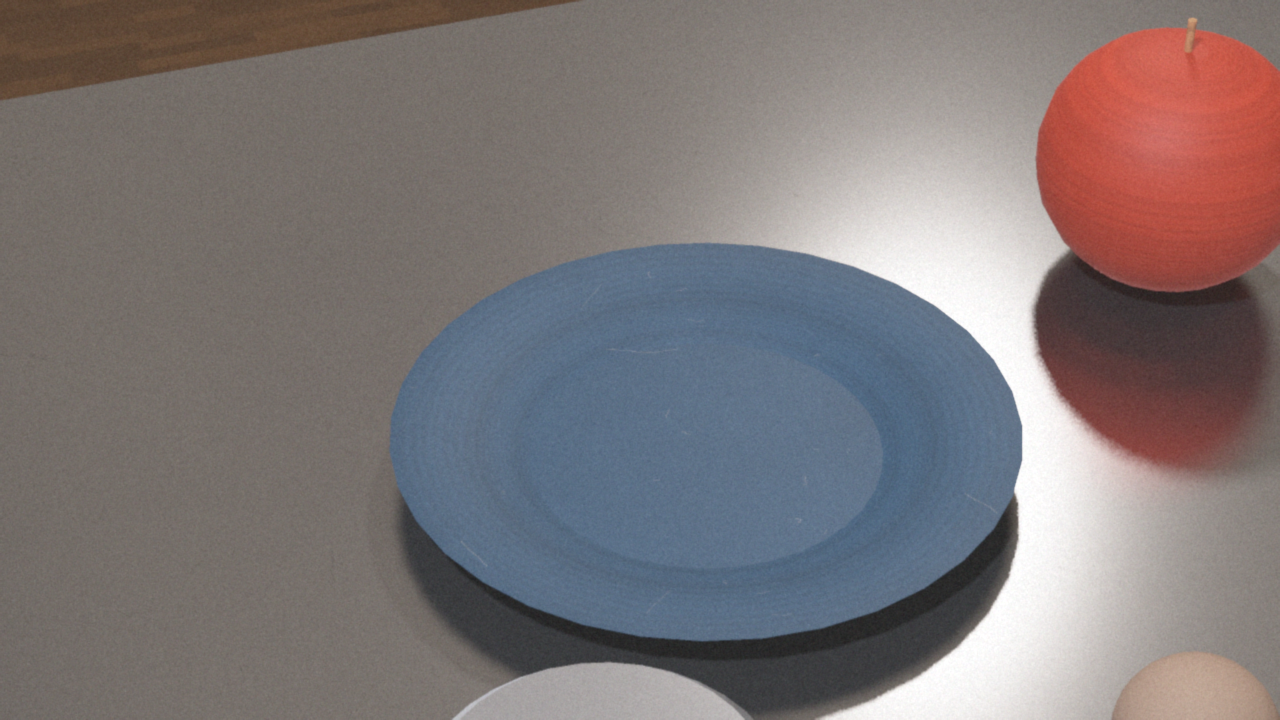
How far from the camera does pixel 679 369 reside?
71.3 cm

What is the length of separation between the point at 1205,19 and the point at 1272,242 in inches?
7.39

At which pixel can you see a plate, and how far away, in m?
(706, 441), 0.686 m

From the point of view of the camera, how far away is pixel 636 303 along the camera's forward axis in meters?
0.729

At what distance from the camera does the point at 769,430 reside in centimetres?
69.0

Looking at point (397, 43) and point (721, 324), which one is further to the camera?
point (397, 43)

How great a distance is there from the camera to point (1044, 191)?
735 mm

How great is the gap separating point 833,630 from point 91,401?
23.4cm

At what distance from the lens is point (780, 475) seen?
674 mm

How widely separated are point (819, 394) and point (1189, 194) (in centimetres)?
12.2

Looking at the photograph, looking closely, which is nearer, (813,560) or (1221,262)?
(813,560)

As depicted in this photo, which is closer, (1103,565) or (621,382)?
(1103,565)

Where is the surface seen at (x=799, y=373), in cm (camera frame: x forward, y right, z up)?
(71.1, 4.7, -0.4)

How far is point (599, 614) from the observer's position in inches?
24.22

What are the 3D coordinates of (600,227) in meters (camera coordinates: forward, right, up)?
(0.781, -0.013, 0.043)

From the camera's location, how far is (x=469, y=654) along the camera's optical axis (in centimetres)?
62.4

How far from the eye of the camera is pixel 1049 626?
63.0cm

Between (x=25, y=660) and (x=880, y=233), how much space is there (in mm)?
305
